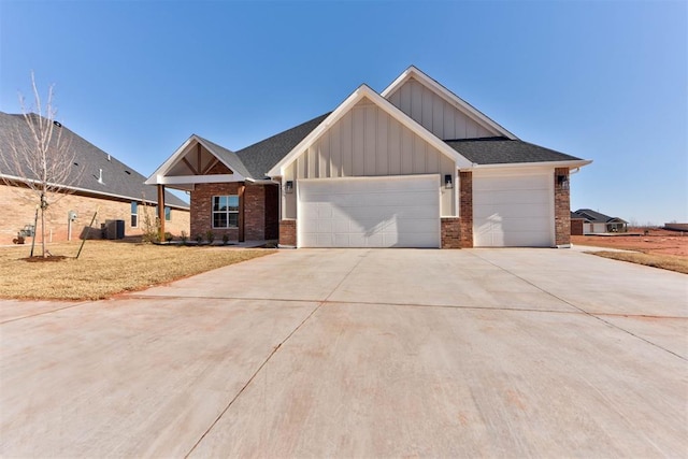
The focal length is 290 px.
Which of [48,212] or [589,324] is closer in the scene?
[589,324]

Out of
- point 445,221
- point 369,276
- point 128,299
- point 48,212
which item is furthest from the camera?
point 48,212

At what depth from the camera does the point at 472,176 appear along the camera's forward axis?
11555mm

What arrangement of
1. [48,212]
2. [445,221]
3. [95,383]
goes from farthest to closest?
[48,212], [445,221], [95,383]

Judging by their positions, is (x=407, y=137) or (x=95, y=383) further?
(x=407, y=137)

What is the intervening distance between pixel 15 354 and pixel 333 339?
2.89 m

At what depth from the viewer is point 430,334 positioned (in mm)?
3021

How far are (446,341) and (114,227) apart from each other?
68.0 feet

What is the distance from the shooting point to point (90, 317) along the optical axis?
142 inches

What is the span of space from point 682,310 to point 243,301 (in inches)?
232

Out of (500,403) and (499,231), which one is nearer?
(500,403)

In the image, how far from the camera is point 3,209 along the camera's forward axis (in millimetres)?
13172

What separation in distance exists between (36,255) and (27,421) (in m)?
11.1

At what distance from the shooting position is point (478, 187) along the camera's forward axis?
1157 centimetres

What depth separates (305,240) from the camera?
11656 mm

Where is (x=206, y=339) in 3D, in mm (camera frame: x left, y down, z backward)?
(1382, 1106, -2957)

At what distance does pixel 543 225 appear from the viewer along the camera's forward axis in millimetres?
11250

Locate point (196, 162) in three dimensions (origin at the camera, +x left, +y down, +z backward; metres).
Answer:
(7.62, -3.44, -15.12)

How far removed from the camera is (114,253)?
33.7 feet

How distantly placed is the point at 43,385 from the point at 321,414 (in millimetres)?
2121

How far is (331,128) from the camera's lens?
11.2 meters

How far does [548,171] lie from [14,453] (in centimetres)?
1397

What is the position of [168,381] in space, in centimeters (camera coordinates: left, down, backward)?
(132, 114, -221)
